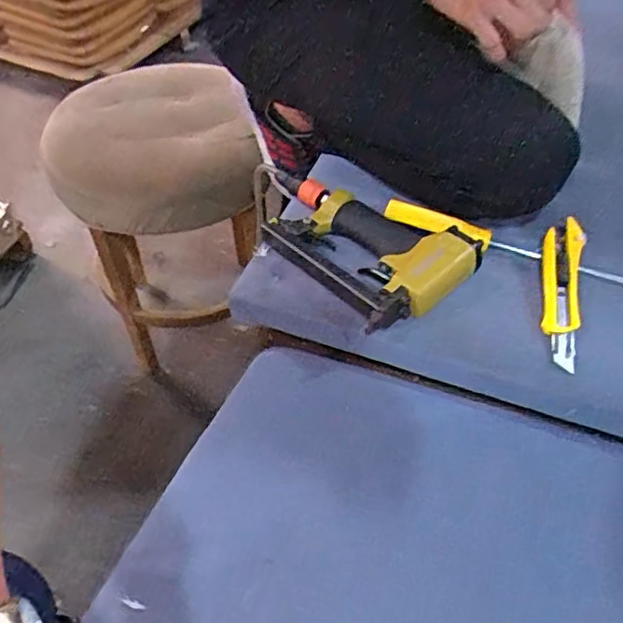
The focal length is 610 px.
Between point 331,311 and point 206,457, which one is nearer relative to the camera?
point 206,457

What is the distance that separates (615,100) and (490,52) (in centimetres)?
31.3

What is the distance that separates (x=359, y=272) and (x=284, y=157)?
42.3 centimetres

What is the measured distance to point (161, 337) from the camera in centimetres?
160.5

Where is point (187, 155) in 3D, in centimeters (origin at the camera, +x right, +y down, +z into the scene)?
(-22.8, -28.8, 112.8)

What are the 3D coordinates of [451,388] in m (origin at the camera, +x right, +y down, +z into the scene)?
(0.134, 0.074, 0.585)

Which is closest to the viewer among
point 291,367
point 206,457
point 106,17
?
point 206,457

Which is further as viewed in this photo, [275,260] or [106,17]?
[106,17]

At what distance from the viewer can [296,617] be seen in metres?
0.472

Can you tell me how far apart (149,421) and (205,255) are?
1.829ft

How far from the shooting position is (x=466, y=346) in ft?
1.900

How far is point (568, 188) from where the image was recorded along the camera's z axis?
2.135 ft

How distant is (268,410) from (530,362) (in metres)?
0.246

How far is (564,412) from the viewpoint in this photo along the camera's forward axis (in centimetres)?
55.3

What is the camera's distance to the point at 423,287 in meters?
0.561

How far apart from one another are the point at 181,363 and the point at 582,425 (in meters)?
1.178

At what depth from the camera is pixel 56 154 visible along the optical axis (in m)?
1.178

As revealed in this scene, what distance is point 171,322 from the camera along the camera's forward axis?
134.6 centimetres

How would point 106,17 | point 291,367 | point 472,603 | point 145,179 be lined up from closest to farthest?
point 472,603
point 291,367
point 145,179
point 106,17

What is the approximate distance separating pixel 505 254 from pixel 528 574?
0.304 metres

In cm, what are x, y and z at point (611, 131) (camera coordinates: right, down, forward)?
(36.8, -22.1, 75.2)

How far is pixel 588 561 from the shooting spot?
1.595ft

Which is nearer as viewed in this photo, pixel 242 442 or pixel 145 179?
pixel 242 442
